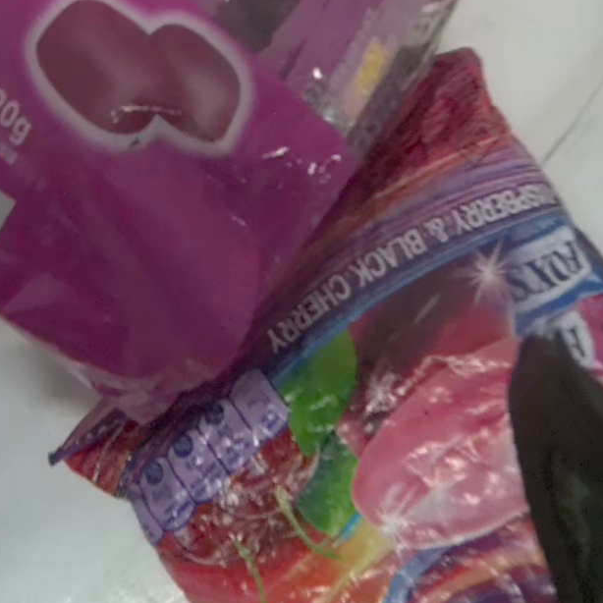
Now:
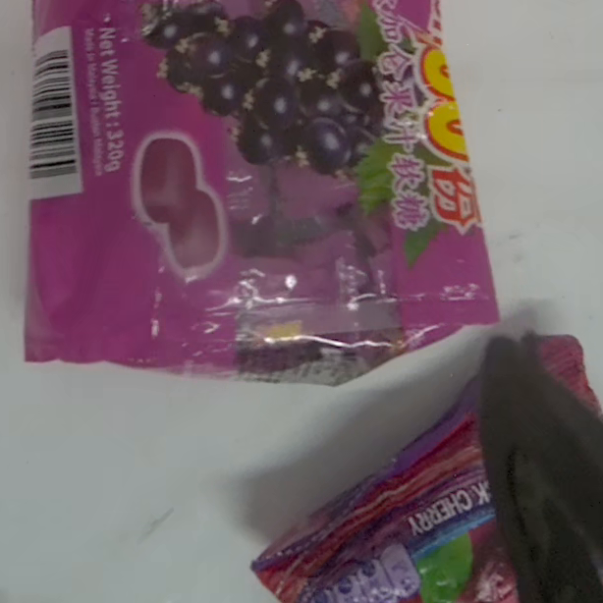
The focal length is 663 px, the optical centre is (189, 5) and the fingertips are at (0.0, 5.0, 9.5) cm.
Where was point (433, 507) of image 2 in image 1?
[300, 306]
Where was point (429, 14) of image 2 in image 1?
out of view
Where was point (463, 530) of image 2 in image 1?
[340, 328]
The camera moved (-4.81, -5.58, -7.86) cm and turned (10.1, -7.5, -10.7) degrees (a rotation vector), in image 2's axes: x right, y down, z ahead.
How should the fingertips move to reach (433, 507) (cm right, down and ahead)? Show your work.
In image 1: (300, 306)
Lens distortion: small
Without the rotation = (300, 306) rotated by (-10.1, 7.5, 10.7) degrees = (330, 499)
Shift in x = 330 - 433 = -103 px
Pixels from centre = 330 - 189 = 141 px
Depth = (focal length * move right - pixels from centre * move ahead) / shift = (663 * (-4.81) - 141 * (-7.86)) / (-103) = (-3189.03 - (-1108.26)) / (-103) = -2080.77 / (-103) = 20.2 cm
Right of the camera: about 7.5 cm
Down from the camera: about 14.4 cm
Offset = (right, down, depth) - fingertips = (7.5, 14.4, 20.2) - (0.0, 5.0, 9.5) = (7.5, 9.4, 10.7) cm
Between the fingers? no
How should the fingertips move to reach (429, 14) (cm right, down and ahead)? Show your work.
In image 1: out of view, so can't triangulate
Depth: about 21.4 cm
Right of the camera = (x - centre x) * depth / focal length = (429 - 189) * 21.4 / 663 = 7.7 cm
Down from the camera = (y - centre y) * depth / focal length = (14 - 5) * 21.4 / 663 = 0.3 cm
Offset = (right, down, depth) - fingertips = (7.7, 0.3, 21.4) - (0.0, 5.0, 9.5) = (7.7, -4.7, 11.9) cm
Between the fingers? no
